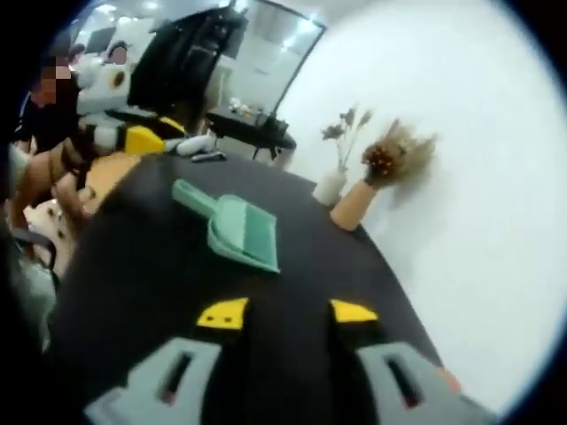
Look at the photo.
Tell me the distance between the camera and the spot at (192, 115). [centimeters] 85.6 cm.
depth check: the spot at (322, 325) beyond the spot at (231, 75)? No.
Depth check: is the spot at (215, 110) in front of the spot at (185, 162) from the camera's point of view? No.
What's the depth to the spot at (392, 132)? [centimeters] 47.4 cm.
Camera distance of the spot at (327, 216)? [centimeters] 53.1 cm.
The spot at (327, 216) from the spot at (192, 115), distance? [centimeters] 93.9 cm.
